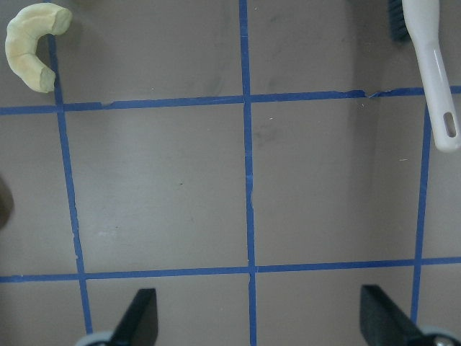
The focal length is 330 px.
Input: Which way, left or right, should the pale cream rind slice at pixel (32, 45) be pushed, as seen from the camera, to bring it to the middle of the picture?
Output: right
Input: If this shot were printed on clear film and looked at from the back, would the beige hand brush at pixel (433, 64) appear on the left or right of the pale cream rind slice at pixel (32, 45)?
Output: left
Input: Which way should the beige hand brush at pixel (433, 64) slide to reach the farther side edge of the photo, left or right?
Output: left
